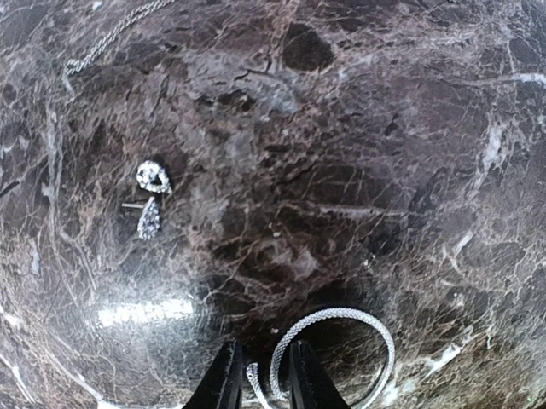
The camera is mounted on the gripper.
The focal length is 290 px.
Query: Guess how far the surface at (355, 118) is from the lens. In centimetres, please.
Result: 8.5
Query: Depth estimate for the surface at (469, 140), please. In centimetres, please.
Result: 8.5
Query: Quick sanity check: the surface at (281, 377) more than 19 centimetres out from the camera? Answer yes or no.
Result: No
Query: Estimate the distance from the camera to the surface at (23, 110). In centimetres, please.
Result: 8.4
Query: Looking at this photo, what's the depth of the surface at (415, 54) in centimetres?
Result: 8.1
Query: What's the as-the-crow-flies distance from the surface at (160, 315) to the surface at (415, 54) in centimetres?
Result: 12.8
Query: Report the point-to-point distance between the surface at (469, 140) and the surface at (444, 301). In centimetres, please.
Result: 6.2
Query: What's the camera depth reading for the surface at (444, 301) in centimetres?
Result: 9.5
